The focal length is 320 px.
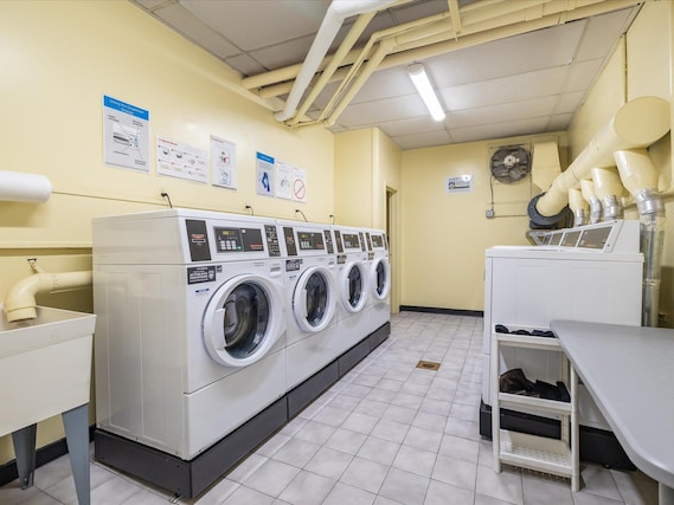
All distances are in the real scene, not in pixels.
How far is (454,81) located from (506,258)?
2165mm

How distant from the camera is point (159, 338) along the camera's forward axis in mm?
1632

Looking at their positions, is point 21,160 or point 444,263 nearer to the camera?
point 21,160

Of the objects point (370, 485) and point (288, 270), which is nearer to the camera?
point (370, 485)

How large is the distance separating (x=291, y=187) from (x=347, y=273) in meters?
1.42

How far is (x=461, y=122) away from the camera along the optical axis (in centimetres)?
425

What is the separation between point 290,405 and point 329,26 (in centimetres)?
247

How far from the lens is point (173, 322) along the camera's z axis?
157 centimetres

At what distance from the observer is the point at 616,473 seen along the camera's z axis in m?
1.63

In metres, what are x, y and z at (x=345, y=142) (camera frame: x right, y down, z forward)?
(0.13, -1.58, 4.66)

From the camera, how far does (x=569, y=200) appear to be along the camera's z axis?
3.53 metres

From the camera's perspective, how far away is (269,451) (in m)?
1.95

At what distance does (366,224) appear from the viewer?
14.7 feet

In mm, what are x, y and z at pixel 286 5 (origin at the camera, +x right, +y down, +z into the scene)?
(-337, -1665, 2201)

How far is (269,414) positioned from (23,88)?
2.25 meters

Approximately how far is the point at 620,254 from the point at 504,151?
12.0 feet

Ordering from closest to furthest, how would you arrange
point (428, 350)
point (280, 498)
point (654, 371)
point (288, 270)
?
point (654, 371)
point (280, 498)
point (288, 270)
point (428, 350)

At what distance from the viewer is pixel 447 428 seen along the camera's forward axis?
211cm

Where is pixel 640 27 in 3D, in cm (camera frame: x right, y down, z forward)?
(212, -157, 216)

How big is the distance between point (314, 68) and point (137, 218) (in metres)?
1.72

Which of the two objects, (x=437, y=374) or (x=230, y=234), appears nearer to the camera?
(x=230, y=234)

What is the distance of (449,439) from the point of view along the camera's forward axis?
1.99 meters

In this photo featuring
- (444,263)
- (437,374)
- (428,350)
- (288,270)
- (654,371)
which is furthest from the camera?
(444,263)
